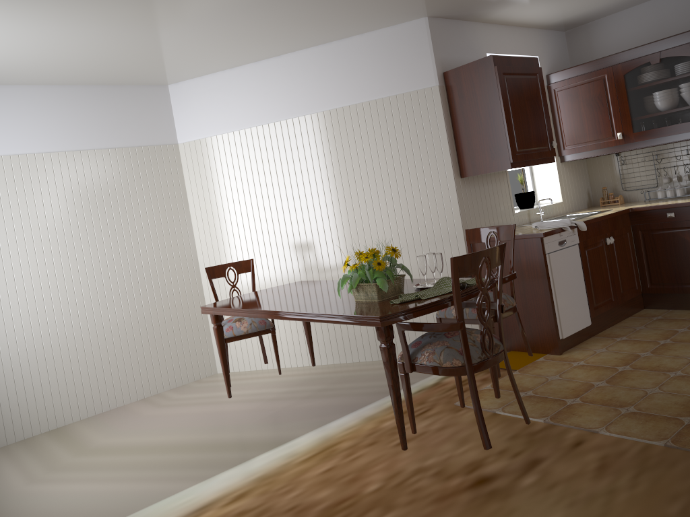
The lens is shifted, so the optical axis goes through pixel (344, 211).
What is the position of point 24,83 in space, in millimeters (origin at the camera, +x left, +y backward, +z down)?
(2284, -4245, -911)

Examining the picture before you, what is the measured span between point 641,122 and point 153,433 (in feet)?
13.7

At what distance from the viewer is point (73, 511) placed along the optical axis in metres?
2.80

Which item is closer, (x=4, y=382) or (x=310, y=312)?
(x=310, y=312)

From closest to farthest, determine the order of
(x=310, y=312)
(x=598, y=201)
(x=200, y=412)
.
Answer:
1. (x=310, y=312)
2. (x=200, y=412)
3. (x=598, y=201)

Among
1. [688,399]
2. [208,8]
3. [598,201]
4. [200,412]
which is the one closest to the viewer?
[688,399]

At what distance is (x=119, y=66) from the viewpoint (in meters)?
4.24

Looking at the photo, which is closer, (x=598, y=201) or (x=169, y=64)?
(x=169, y=64)

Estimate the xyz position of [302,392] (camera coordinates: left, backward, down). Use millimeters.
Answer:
(286, -4047, 1237)

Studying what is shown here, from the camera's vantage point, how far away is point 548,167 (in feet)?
17.1

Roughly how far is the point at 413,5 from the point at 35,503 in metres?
3.61

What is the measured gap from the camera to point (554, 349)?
12.8 ft

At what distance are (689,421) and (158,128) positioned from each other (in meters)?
4.13

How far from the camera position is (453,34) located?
14.6 feet

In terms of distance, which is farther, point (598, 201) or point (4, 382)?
point (598, 201)

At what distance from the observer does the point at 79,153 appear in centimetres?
447

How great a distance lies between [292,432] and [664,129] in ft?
11.4

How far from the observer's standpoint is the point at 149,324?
184 inches

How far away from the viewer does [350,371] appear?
438 centimetres

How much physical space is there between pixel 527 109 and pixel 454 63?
0.66m

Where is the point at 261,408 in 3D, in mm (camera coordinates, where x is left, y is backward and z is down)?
(543, -3854, 1283)

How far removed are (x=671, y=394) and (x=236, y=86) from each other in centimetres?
364

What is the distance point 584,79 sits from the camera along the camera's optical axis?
16.1 feet
